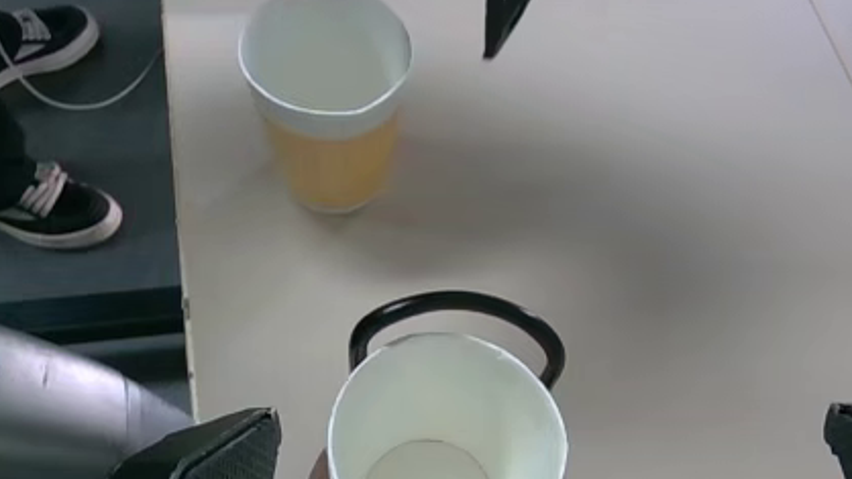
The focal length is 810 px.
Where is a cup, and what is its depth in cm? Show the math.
Pixel: (323, 58)
Edge pixels: (263, 124), (410, 63)
Size in the image = sqrt((410 - 263)^2 + (124 - 63)^2) = 159 px
Physical size ≈ 6.8 cm
Distance = focal length * physical size / size in the image = 810 * 6.8 / 159 = 34.6 cm
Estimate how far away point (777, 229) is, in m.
0.435
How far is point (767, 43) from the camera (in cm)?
49.4
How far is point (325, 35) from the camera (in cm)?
35.9
